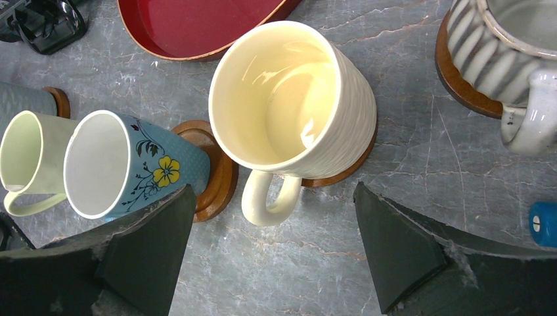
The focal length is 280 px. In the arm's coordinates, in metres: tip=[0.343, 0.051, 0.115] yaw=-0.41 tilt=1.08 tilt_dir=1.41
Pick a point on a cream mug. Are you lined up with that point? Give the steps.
Cream mug: pixel (293, 111)
Where the gripper would land, going straight down: (326, 194)
Offset right in the image ≈ -0.023 m
Offset up in the image ≈ 0.072 m
Image right, in the arm's axes = (cos(yaw), sin(yaw)) = (cos(-0.41), sin(-0.41)) = (0.917, -0.399)
Image up, in the arm's axes = (-sin(yaw), cos(yaw)) = (0.399, 0.917)
Move = offset right · image right + offset up · image up = -0.023 · (0.917, -0.399) + 0.072 · (0.399, 0.917) = (0.008, 0.075) m
New position = tip + move = (0.343, 0.051) + (0.008, 0.075) = (0.351, 0.126) m
Length of the move = √(0.008² + 0.075²) = 0.075 m
Lined up (within 0.02 m)? 0.075 ≥ 0.02, so no
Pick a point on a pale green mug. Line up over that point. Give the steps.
Pale green mug: pixel (43, 169)
Where the gripper would land, going straight down: (326, 194)
Offset right in the image ≈ -0.259 m
Offset up in the image ≈ 0.025 m
Image right, in the arm's axes = (cos(yaw), sin(yaw)) = (cos(-0.41), sin(-0.41)) = (0.917, -0.399)
Image up, in the arm's axes = (-sin(yaw), cos(yaw)) = (0.399, 0.917)
Move = offset right · image right + offset up · image up = -0.259 · (0.917, -0.399) + 0.025 · (0.399, 0.917) = (-0.228, 0.126) m
New position = tip + move = (0.343, 0.051) + (-0.228, 0.126) = (0.115, 0.177) m
Length of the move = √((-0.228)² + 0.126²) = 0.260 m
Lined up already (within 0.02 m)? 0.260 ≥ 0.02, so no
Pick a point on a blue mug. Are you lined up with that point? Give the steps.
Blue mug: pixel (130, 161)
Where the gripper would land, going straight down: (326, 194)
Offset right in the image ≈ -0.106 m
Offset up in the image ≈ 0.020 m
Image right, in the arm's axes = (cos(yaw), sin(yaw)) = (cos(-0.41), sin(-0.41)) = (0.917, -0.399)
Image up, in the arm's axes = (-sin(yaw), cos(yaw)) = (0.399, 0.917)
Move = offset right · image right + offset up · image up = -0.106 · (0.917, -0.399) + 0.020 · (0.399, 0.917) = (-0.089, 0.061) m
New position = tip + move = (0.343, 0.051) + (-0.089, 0.061) = (0.254, 0.112) m
Length of the move = √((-0.089)² + 0.061²) = 0.108 m
Lined up (within 0.02 m)? 0.108 ≥ 0.02, so no
